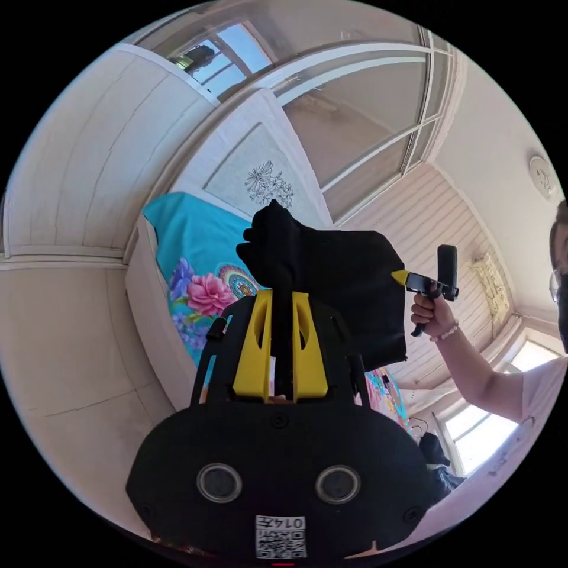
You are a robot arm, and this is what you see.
Which is at less depth: the point at (x=396, y=214) or the point at (x=325, y=355)?
=> point at (x=325, y=355)
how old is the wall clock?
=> I can't tell the clock's age from a photo.
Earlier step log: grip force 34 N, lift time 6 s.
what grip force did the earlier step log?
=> The earlier step logged a grip force of 34 N.
Compute the depth of the point at (x=406, y=391) in camera coordinates. Report lengths in millimetres. No need to be exact.
=> 1746
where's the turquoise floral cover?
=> The turquoise floral cover is on the bed.
how far away is the point at (x=409, y=399) from the camera in this shot
Report lengths in millimetres. No need to be exact.
=> 1676
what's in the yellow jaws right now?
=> The yellow jaws are gripping a piece of black fabric.
How far is the white headboard at (x=260, y=177) from where the picture was taken (millimetres)? No need to be exact.
=> 703
